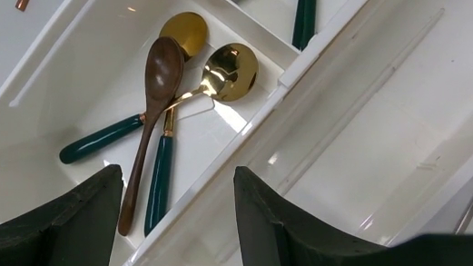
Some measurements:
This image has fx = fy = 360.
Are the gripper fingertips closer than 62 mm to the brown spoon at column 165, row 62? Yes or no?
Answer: no
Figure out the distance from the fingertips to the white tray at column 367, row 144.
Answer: 159 mm
